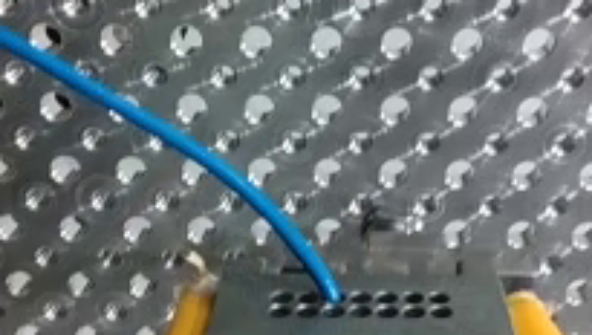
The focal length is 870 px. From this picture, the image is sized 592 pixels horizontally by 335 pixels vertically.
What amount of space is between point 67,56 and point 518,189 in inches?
5.45

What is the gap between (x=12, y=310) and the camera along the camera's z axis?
0.292 meters

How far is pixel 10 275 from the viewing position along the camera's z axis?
0.288 m

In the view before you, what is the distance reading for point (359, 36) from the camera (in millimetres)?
246

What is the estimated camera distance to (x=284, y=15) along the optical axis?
246 millimetres

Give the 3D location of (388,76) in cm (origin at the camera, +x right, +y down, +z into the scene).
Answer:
(2.7, -2.6, 25.0)

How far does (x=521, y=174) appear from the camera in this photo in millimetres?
258

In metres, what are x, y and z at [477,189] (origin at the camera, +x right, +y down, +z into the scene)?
(0.055, 0.007, 0.261)

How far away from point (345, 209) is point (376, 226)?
0.037ft

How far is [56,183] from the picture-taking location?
0.273m

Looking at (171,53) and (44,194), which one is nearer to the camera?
(171,53)

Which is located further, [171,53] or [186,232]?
[186,232]

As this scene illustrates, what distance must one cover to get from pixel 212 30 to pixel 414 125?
0.212 ft

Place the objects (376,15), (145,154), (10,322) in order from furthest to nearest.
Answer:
(10,322)
(145,154)
(376,15)

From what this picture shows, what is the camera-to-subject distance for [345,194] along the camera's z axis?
0.872 feet

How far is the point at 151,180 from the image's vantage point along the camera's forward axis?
0.270 metres

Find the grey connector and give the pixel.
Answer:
(356,327)
